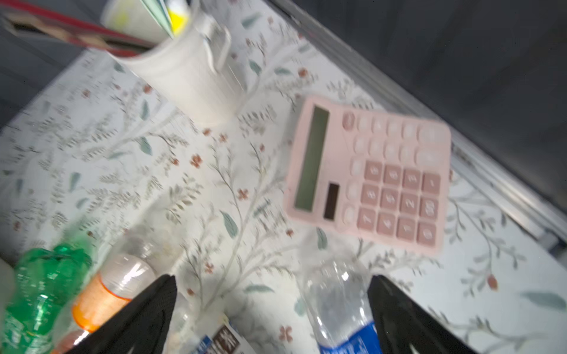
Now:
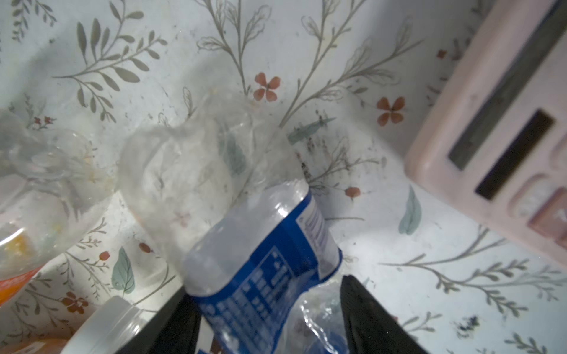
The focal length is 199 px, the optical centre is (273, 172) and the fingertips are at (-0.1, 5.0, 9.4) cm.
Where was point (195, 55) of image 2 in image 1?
[214, 188]
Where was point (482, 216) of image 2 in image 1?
[332, 227]
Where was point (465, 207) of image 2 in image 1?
[323, 225]
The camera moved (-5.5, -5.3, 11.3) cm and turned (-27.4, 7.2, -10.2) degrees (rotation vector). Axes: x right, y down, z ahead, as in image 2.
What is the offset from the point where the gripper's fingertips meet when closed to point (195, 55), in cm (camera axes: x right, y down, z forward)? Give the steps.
In image 1: (214, 188)
Lens distortion: small, but non-square pixels can throw off triangulation
Estimated depth ~ 10.0 cm
Right of the camera ~ -3.9 cm
Down from the camera ~ -5.5 cm
Offset = (right, down, depth) - fingertips = (-3.9, -5.5, 10.0) - (-0.1, 5.0, 9.4) = (-3.8, -10.5, 0.6) cm
Between the fingers? no
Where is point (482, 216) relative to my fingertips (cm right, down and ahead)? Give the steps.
In image 1: (332, 227)
Lens distortion: small
Corrected for the turn = (332, 227) rotated by (27.4, -7.2, 10.2) degrees = (303, 137)
Shift in x = 303 - 482 = -179 px
Pixels from centre = 303 - 273 = 30 px
Depth = (focal length * move right - pixels from centre * move ahead) / shift = (199 * (-5.5) - 30 * 11.3) / (-179) = (-1094.5 - 339) / (-179) = -1433.5 / (-179) = 8.0 cm
Right of the camera = (x - centre x) * depth / focal length = (482 - 273) * 8.0 / 199 = 8.4 cm
Down from the camera = (y - centre y) * depth / focal length = (216 - 172) * 8.0 / 199 = 1.8 cm
Offset = (right, down, depth) - fingertips = (8.4, 1.8, 8.0) - (-0.1, 5.0, 9.4) = (8.5, -3.2, -1.4) cm
Between the fingers? no
